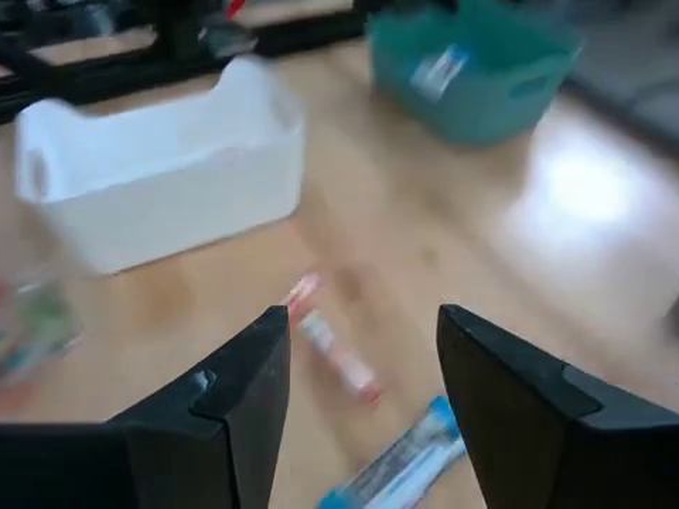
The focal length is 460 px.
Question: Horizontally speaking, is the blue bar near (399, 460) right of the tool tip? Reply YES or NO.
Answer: YES

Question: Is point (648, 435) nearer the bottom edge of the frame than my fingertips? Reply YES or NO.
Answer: YES

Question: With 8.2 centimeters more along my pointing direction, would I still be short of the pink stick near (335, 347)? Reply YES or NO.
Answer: YES

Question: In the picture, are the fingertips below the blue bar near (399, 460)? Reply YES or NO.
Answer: NO

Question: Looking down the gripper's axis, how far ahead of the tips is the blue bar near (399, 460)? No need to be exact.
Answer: 9 centimeters

